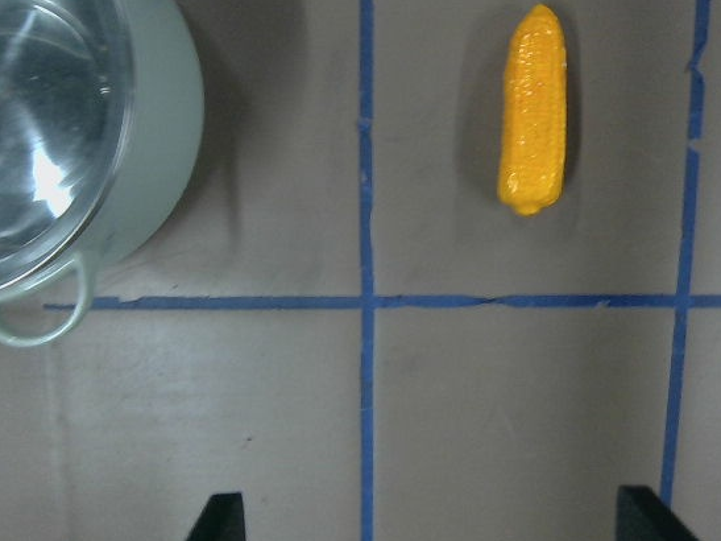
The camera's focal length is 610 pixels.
Give the depth of pixel (164, 123) relative to the camera. No need to be exact. Reply in plain English.
Its depth is about 36 cm.

Give the depth of pixel (256, 457) relative to the camera. No need to be exact. Reply in plain English.
Its depth is about 48 cm.

Give the depth of pixel (278, 147) relative to the camera. No need to be exact. Reply in plain English.
Its depth is about 45 cm.

Give the depth of pixel (401, 140) relative to the camera. No need to be exact. Reply in plain English.
Its depth is about 44 cm.

Give the depth of pixel (626, 462) relative to the camera. No need to be exact. Reply in plain English.
Its depth is about 46 cm.

